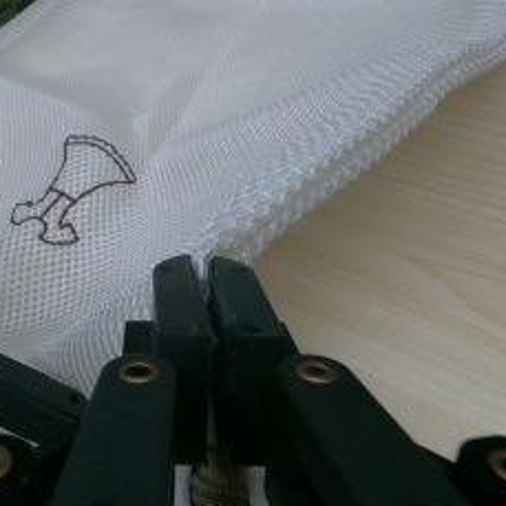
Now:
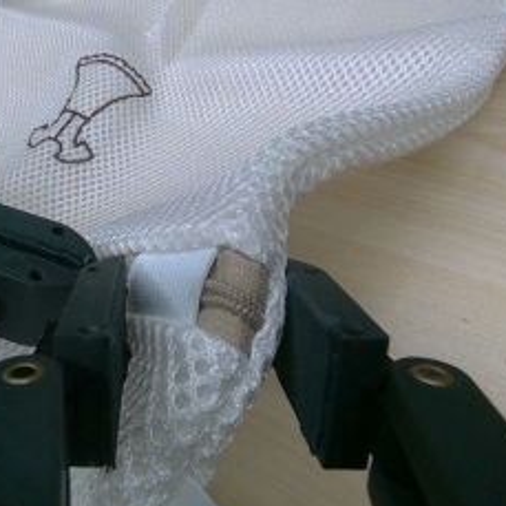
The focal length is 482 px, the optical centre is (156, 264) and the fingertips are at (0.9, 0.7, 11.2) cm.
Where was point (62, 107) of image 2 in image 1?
[49, 185]
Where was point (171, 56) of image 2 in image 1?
[157, 147]
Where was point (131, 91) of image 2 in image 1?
[118, 178]
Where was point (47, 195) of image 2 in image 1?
[30, 277]
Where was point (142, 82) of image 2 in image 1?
[129, 170]
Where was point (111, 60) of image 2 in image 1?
[100, 145]
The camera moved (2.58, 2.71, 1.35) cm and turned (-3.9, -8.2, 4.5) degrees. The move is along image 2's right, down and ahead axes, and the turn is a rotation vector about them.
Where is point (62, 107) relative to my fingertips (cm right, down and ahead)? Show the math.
In image 1: (49, 185)
Lens distortion: small
With the camera's turn undone = (49, 185) rotated by (3.9, 8.2, -4.5) degrees = (112, 159)
Shift in y = 159 - 107 = 52 px
Pixels from centre = 159 - 264 = -105 px
Depth = (focal length * move down - pixels from centre * move ahead) / shift = (482 * 2.71 - (-105) * 1.35) / 52 = (1306.22 - (-141.75)) / 52 = 1447.97 / 52 = 27.8 cm
Right of the camera = (x - centre x) * depth / focal length = (62 - 156) * 27.8 / 482 = -5.4 cm
Down from the camera = (y - centre y) * depth / focal length = (107 - 264) * 27.8 / 482 = -9.1 cm
Offset = (right, down, depth) - fingertips = (-5.4, -9.1, 27.8) - (0.9, 0.7, 11.2) = (-6.3, -9.8, 16.6) cm
Would closing now pinch that exact spot? no
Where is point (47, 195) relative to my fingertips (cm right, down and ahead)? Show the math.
In image 1: (30, 277)
Lens distortion: small
With the camera's turn undone = (30, 277) rotated by (3.9, 8.2, -4.5) degrees = (102, 251)
Shift in y = 251 - 195 = 56 px
Pixels from centre = 251 - 264 = -13 px
Depth = (focal length * move down - pixels from centre * move ahead) / shift = (482 * 2.71 - (-13) * 1.35) / 56 = (1306.22 - (-17.55)) / 56 = 1323.77 / 56 = 23.6 cm
Right of the camera = (x - centre x) * depth / focal length = (47 - 156) * 23.6 / 482 = -5.3 cm
Down from the camera = (y - centre y) * depth / focal length = (195 - 264) * 23.6 / 482 = -3.4 cm
Offset = (right, down, depth) - fingertips = (-5.3, -3.4, 23.6) - (0.9, 0.7, 11.2) = (-6.2, -4.1, 12.4) cm
Would closing now pinch that exact spot? no
